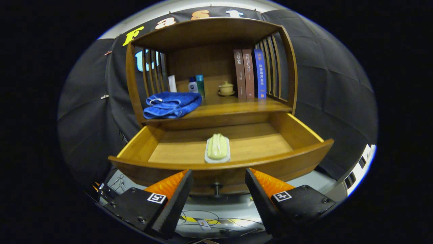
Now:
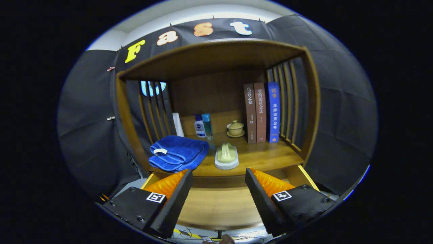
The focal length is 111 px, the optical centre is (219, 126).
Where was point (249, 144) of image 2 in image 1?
[239, 98]
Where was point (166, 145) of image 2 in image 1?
[162, 97]
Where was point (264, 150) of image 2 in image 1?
[254, 101]
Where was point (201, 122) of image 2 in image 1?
[195, 82]
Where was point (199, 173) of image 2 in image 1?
[194, 115]
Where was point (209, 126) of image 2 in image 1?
[202, 87]
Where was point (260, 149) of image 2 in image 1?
[250, 101]
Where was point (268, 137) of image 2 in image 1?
[257, 93]
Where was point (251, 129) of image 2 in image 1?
[240, 85]
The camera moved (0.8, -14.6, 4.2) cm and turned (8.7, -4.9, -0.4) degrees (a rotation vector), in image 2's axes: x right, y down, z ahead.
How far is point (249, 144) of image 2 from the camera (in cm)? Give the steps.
In image 1: (239, 98)
Lens distortion: too large to triangulate
Depth ≈ 43.4 cm
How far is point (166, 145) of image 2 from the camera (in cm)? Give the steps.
In image 1: (162, 97)
Lens distortion: too large to triangulate
Depth ≈ 36.6 cm
